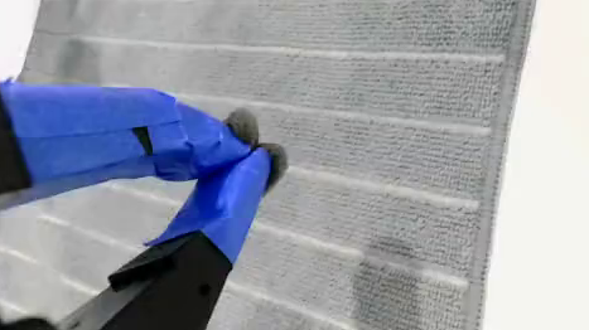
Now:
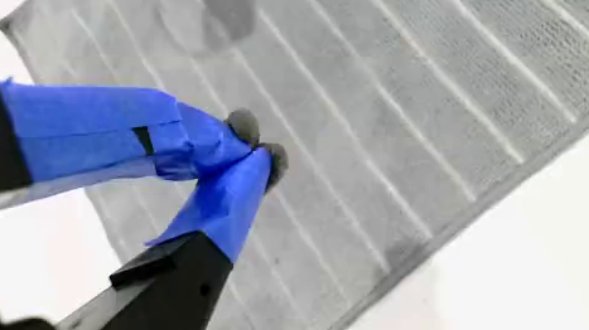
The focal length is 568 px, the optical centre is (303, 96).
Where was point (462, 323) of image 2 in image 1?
out of view
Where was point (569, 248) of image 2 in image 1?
out of view
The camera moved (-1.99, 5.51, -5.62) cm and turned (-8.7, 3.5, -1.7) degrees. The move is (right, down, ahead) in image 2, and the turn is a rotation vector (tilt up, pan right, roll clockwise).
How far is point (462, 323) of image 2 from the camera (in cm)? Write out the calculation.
Same point in image 1: out of view, so can't triangulate
Depth ≈ 22.5 cm
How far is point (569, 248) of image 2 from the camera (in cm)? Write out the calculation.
Same point in image 1: out of view, so can't triangulate
Depth ≈ 21.0 cm
